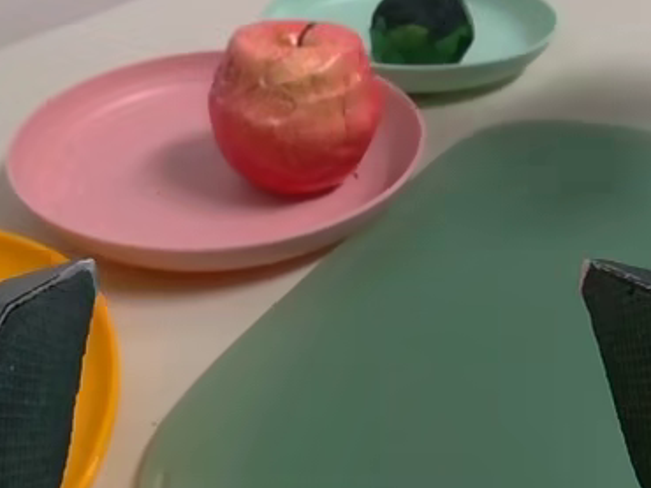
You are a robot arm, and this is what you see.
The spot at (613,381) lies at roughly 10 centimetres from the camera.
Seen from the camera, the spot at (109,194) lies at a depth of 32 centimetres.
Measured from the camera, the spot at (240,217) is 30 centimetres away.
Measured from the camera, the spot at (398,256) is 29 centimetres away.
